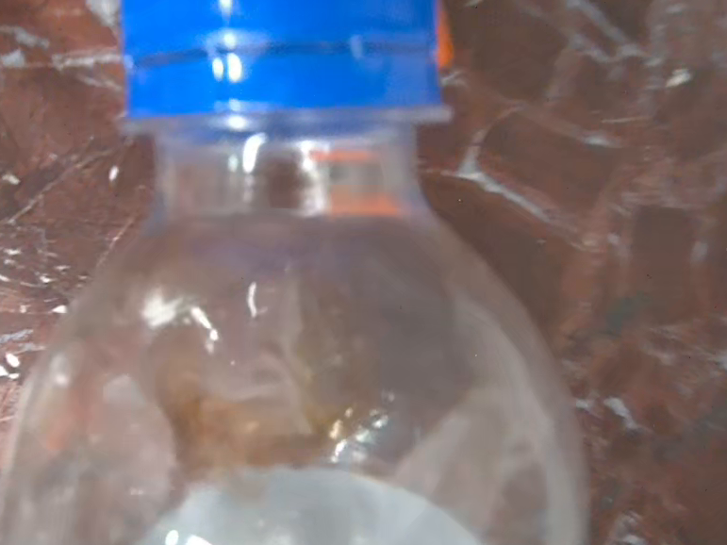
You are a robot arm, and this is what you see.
Q1. As seen in the photo, which lies farther from the camera: the point at (59,413) or the point at (529,237)?
A1. The point at (529,237).

Q2. As seen in the photo, which lies farther from the camera: the point at (694,229) or the point at (449,123)?
A2. The point at (694,229).

Q3. What's the spatial distance between the point at (694,229) and the point at (449,123)? Give it in centimetres.
A3. roughly 9.3 cm

